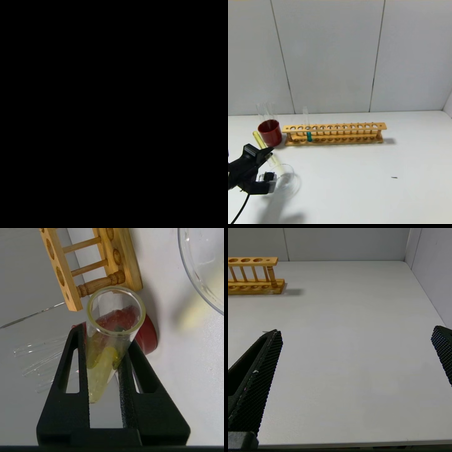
Prompt: Is pixel (190, 299) less than 40cm from the camera? Reply YES or NO.
Response: YES

Prompt: I'd like the distance from the camera to pixel (109, 248). Answer in centimetres.
Response: ~25.1cm

Prompt: How far does the camera sit from pixel (155, 318), in centimetres?
Response: ~25.0cm

Prompt: Does pixel (223, 377) appear deeper in the image than pixel (81, 285)? Reply YES or NO.
Response: NO

Prompt: I'd like the distance from the camera to pixel (9, 352). Answer in centimetres.
Response: ~39.9cm

Prompt: What's the distance to pixel (163, 247) from the camera position, in centimetres?
Response: ~19.2cm

